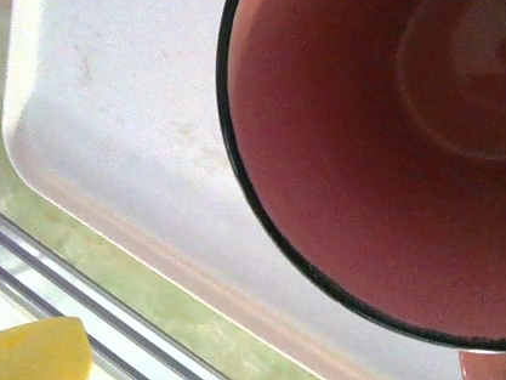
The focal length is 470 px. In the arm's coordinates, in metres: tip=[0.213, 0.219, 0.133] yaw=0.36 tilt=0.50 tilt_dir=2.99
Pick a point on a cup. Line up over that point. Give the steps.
Cup: at (458, 69)
Spot straight below the gripper: (439, 184)
Offset right in the picture ≈ 0.005 m
Offset up in the picture ≈ 0.046 m
Picture right, in the arm's axes = (cos(yaw), sin(yaw)) = (cos(0.36), sin(0.36)) = (0.936, 0.352)
Picture up, in the arm's axes = (-sin(yaw), cos(yaw)) = (-0.352, 0.936)
Move = offset right * picture right + offset up * picture up = 0.005 * (0.936, 0.352) + 0.046 * (-0.352, 0.936) = (-0.012, 0.045) m
New position = tip + move = (0.213, 0.219) + (-0.012, 0.045) = (0.201, 0.264) m
Length of the move = sqrt((-0.012)^2 + 0.045^2) = 0.047 m
Already lined up (within 0.02 m)? 0.047 >= 0.02, so no
